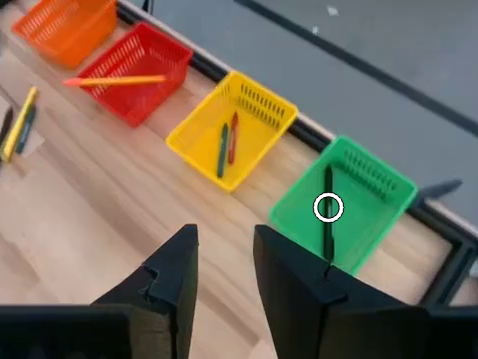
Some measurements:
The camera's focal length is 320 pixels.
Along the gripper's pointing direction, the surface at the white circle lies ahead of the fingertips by 29.5 cm.
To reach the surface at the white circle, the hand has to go right.
